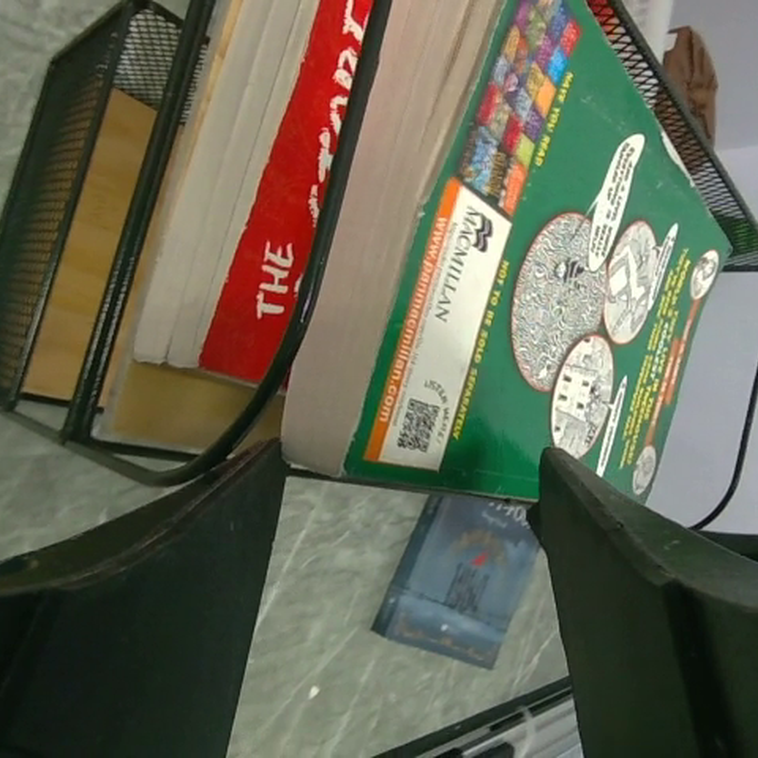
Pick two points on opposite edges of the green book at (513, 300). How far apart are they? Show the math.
Real size ≈ 13.2 cm
Endpoints: (451, 489), (602, 32)
Size in pixels = √((602 - 451)² + (489 - 32)²) = 481 px
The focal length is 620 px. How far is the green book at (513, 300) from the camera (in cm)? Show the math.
Depth = focal length · real size / size in pixels = 620 · 13.2 / 481 = 17.0 cm
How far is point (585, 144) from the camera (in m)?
0.18
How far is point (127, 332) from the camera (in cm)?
18.0
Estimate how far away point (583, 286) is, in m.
0.20
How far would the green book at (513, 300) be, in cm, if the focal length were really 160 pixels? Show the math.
Depth = focal length · real size / size in pixels = 160 · 13.2 / 481 = 4.4 cm
